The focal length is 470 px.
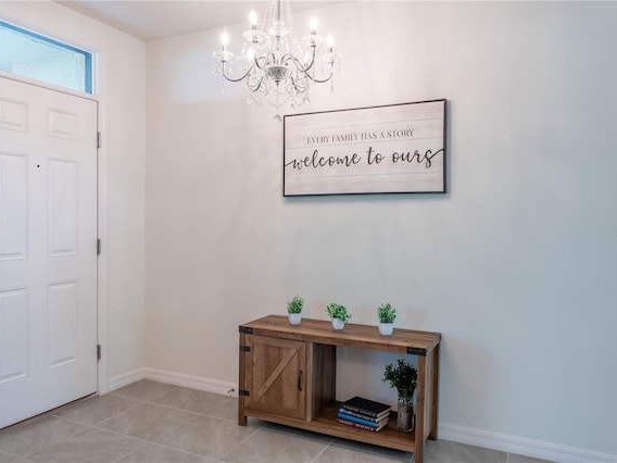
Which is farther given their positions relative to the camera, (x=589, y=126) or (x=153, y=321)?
(x=153, y=321)

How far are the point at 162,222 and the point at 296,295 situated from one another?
1.30 m

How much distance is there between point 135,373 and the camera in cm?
370

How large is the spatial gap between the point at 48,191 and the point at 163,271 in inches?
41.2

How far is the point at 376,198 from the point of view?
293 cm

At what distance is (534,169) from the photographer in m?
2.56

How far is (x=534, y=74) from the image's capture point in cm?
256

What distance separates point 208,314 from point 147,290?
24.5 inches

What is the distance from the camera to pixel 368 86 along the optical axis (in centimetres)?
295

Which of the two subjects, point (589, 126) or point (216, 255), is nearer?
point (589, 126)

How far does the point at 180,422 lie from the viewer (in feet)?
9.69

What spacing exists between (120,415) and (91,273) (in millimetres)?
1002

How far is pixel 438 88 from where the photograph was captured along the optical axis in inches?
109

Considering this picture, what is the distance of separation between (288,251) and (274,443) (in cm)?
120

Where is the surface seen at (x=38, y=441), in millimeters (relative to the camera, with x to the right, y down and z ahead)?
(-1533, 1193, 2639)

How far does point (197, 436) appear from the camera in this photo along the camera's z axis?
2761 mm

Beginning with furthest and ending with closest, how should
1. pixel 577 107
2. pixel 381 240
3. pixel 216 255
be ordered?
pixel 216 255
pixel 381 240
pixel 577 107

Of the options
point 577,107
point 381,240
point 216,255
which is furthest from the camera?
point 216,255

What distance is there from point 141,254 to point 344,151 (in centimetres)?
189

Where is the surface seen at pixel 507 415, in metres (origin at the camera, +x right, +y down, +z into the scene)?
(1.11, 1.02, 2.62)

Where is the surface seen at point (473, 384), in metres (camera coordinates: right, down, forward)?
(0.94, 0.87, 2.70)

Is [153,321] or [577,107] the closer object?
[577,107]

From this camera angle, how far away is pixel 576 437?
248 cm
